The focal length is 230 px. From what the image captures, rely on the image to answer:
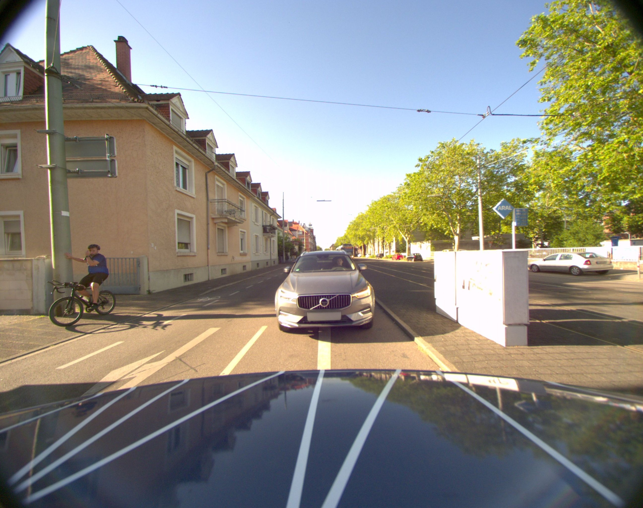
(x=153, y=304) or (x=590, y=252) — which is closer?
(x=153, y=304)

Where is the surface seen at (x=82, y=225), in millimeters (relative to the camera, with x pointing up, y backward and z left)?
(1270, -9128, 9704)

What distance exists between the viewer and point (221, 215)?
54.1ft

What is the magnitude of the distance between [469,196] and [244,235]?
3020 cm

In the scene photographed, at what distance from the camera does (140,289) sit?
29.4ft

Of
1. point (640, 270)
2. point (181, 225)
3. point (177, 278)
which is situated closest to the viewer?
point (177, 278)

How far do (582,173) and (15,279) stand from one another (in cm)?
2387

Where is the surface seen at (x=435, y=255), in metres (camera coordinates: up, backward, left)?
(0.13, -39.91, -19.95)

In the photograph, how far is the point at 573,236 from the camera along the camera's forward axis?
21.5 metres

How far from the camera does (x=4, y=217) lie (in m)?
9.24

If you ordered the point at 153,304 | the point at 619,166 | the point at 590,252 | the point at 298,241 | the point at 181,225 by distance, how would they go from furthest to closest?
1. the point at 298,241
2. the point at 590,252
3. the point at 619,166
4. the point at 181,225
5. the point at 153,304

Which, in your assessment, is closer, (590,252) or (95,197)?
(95,197)

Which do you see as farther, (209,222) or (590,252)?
(590,252)

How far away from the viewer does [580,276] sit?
13.8 m

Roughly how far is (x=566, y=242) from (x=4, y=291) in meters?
37.7

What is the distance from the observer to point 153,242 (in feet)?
31.6

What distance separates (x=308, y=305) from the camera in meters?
3.95

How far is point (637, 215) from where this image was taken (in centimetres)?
3636

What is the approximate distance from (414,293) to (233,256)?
14297mm

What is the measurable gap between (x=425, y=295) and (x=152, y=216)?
449 inches

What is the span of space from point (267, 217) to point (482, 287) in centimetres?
2777

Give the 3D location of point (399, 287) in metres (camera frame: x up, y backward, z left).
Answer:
(-1.36, -9.94, -3.38)

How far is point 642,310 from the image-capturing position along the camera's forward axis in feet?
17.8
